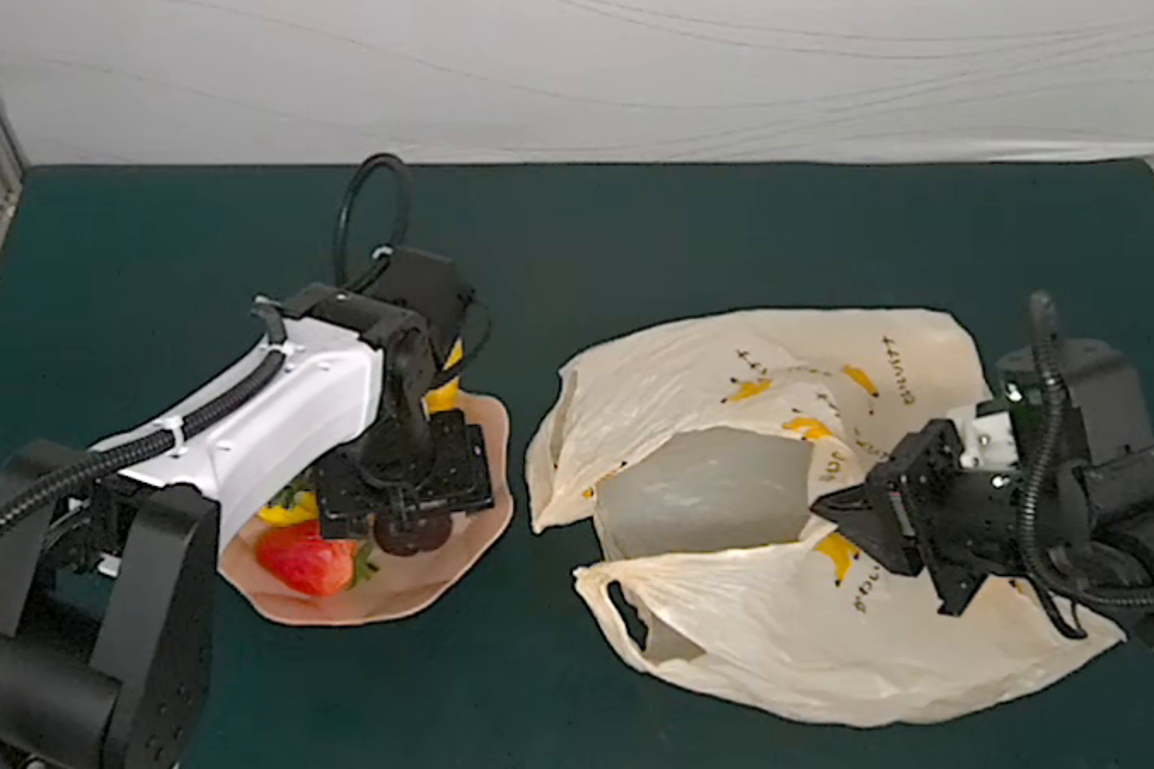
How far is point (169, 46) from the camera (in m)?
1.164
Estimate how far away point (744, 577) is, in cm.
75.7
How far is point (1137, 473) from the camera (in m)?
0.636
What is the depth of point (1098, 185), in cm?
126.2
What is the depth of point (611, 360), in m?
0.965
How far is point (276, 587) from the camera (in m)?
0.920
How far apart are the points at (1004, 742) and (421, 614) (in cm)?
42.2
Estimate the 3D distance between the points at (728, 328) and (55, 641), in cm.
59.5
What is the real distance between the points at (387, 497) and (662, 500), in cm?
25.7
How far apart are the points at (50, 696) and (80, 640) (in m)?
0.024
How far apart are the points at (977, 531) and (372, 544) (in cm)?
44.8
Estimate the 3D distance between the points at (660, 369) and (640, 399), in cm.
3.7
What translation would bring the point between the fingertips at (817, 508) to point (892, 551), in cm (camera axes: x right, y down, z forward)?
2.9, 1.1, -7.7
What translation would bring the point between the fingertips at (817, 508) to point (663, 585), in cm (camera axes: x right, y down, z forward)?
-10.5, 3.6, -6.0
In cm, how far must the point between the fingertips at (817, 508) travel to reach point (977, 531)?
13.4
